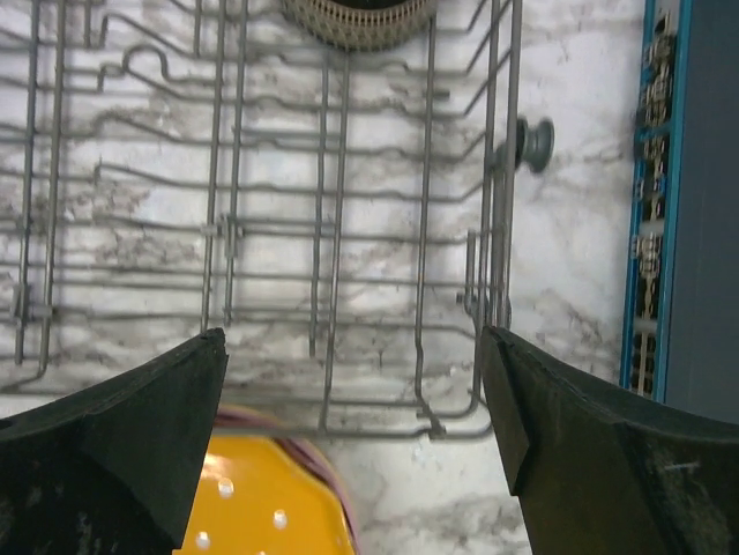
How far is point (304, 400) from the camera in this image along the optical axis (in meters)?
0.312

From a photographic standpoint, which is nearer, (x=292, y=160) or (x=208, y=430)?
(x=208, y=430)

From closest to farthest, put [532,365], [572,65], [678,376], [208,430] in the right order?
[532,365] → [208,430] → [678,376] → [572,65]

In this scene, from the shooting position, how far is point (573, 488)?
0.285ft

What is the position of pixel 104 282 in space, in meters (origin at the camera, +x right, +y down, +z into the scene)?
(-0.177, 0.001, 0.296)

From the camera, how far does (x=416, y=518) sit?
0.321 m

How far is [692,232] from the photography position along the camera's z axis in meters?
0.293

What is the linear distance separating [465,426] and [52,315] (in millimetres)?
290

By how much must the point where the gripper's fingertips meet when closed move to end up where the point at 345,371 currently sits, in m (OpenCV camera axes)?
(-0.013, 0.044, 0.166)

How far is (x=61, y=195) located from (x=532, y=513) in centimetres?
32.7

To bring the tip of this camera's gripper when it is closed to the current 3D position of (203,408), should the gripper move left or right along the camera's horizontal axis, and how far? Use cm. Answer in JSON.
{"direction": "left", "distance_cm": 4.3}

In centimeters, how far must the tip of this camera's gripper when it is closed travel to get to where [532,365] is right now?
6.0

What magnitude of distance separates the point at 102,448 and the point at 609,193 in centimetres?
34.9

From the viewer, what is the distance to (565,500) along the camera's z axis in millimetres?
91

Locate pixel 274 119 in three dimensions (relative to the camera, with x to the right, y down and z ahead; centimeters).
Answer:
(-6.7, -11.0, 30.7)

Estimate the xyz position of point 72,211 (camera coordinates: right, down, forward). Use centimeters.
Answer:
(-19.9, -4.6, 29.6)

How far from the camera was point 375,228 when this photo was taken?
0.314m

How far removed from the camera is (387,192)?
31.5cm

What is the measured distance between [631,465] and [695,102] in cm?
31.7

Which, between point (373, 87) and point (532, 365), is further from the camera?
point (373, 87)

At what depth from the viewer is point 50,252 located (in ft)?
0.959

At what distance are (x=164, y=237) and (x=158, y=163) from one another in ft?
0.163

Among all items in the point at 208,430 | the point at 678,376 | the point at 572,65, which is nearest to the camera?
the point at 208,430

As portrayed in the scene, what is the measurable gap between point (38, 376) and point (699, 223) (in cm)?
44.6

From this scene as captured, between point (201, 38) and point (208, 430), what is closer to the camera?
point (208, 430)

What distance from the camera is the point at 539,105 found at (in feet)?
1.069

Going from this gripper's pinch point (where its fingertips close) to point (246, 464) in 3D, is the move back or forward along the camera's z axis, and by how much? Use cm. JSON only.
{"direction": "forward", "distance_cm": 10.9}
